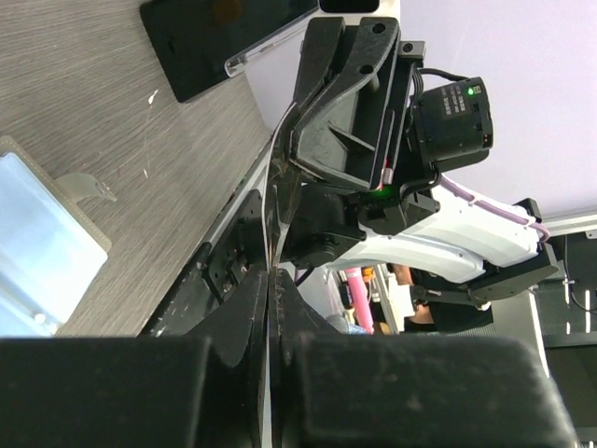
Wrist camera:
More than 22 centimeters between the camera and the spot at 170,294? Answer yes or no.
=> yes
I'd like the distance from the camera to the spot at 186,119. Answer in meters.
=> I'd say 0.454 meters.
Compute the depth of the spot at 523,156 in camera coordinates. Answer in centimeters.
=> About 69.8 centimeters from the camera.
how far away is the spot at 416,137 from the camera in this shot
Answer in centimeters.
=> The camera is 32.2 centimeters from the spot at 416,137.
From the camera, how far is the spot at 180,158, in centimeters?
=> Its depth is about 42.7 centimeters.
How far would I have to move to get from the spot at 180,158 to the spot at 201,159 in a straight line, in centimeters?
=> Looks like 4.5 centimeters.
